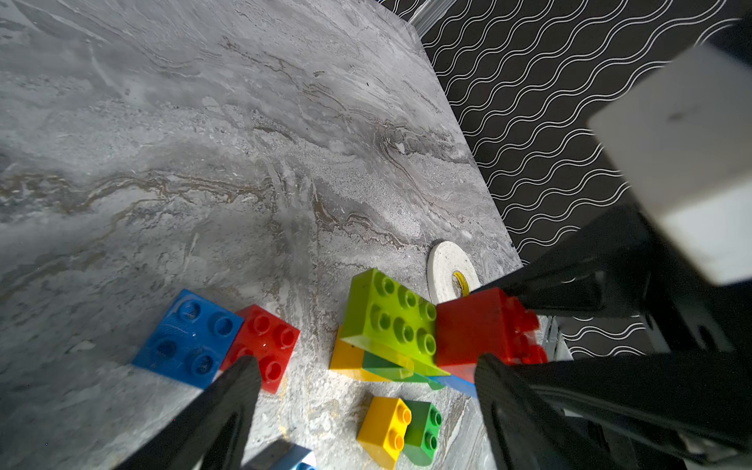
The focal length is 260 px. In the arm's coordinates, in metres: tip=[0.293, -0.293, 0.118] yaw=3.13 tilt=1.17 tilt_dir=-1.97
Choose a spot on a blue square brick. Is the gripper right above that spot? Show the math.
Blue square brick: pixel (189, 338)
Where the gripper would land: (286, 379)
Offset right in the image: about -0.048 m
Offset up in the image: about 0.013 m
Image right, in the arm's axes = (cos(yaw), sin(yaw)) = (cos(3.13), sin(3.13)) = (-1.000, 0.012)
Image up, in the arm's axes = (-sin(yaw), cos(yaw)) = (-0.012, -1.000)
Move = offset right * image right + offset up * image up = -0.048 * (-1.000, 0.012) + 0.013 * (-0.012, -1.000) = (0.048, -0.014) m
Goal = tip + move = (0.293, -0.293) + (0.048, -0.014) = (0.341, -0.307) m
Length of the move = sqrt(0.048^2 + (-0.014)^2) = 0.050 m
Lined up (within 0.02 m)? 0.050 >= 0.02, so no
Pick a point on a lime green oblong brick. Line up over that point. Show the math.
Lime green oblong brick: pixel (391, 318)
Where the gripper would land: (286, 379)
Offset right in the image: about 0.024 m
Offset up in the image: about 0.022 m
Image right, in the arm's axes = (cos(yaw), sin(yaw)) = (cos(3.13), sin(3.13)) = (-1.000, 0.012)
Image up, in the arm's axes = (-sin(yaw), cos(yaw)) = (-0.012, -1.000)
Move = offset right * image right + offset up * image up = 0.024 * (-1.000, 0.012) + 0.022 * (-0.012, -1.000) = (-0.024, -0.022) m
Goal = tip + move = (0.293, -0.293) + (-0.024, -0.022) = (0.269, -0.315) m
Length of the move = sqrt((-0.024)^2 + (-0.022)^2) = 0.033 m
Already lined up (within 0.02 m)? 0.033 >= 0.02, so no
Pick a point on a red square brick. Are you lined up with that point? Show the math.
Red square brick: pixel (264, 342)
Where the gripper would land: (286, 379)
Offset right in the image: about -0.014 m
Offset up in the image: about 0.016 m
Image right, in the arm's axes = (cos(yaw), sin(yaw)) = (cos(3.13), sin(3.13)) = (-1.000, 0.012)
Image up, in the arm's axes = (-sin(yaw), cos(yaw)) = (-0.012, -1.000)
Move = offset right * image right + offset up * image up = -0.014 * (-1.000, 0.012) + 0.016 * (-0.012, -1.000) = (0.014, -0.016) m
Goal = tip + move = (0.293, -0.293) + (0.014, -0.016) = (0.307, -0.309) m
Length of the move = sqrt(0.014^2 + (-0.016)^2) = 0.021 m
Lined up (within 0.02 m)? 0.021 >= 0.02, so no
